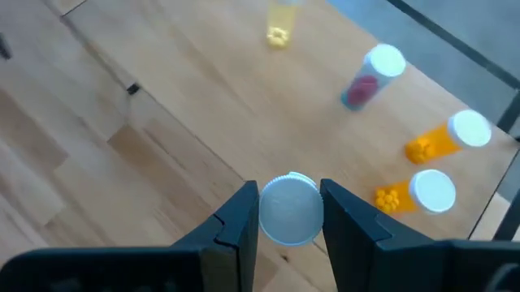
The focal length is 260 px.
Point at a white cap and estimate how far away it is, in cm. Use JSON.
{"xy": [432, 186], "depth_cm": 15.9}
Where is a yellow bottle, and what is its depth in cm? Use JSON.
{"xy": [286, 17], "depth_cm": 21.7}
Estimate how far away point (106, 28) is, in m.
0.246
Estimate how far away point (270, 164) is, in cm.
22.2
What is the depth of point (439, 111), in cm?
24.8
